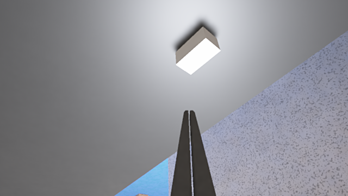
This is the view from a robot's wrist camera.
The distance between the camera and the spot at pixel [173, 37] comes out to 203 mm.
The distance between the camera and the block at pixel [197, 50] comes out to 192 mm.
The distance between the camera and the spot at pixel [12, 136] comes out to 331 mm.
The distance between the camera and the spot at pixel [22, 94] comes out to 258 mm.
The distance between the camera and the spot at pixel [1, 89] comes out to 248 mm.
